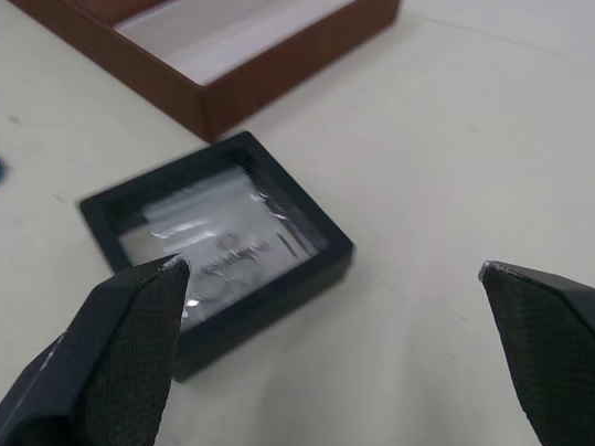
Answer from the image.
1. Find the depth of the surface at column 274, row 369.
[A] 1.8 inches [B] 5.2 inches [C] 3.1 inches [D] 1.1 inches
B
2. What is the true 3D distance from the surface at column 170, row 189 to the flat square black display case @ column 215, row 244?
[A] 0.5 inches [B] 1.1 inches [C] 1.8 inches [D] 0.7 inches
B
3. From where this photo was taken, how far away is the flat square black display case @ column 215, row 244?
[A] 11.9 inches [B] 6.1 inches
B
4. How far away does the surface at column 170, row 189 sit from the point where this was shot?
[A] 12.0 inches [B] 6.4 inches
B
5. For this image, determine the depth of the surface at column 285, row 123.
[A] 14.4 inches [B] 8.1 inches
B
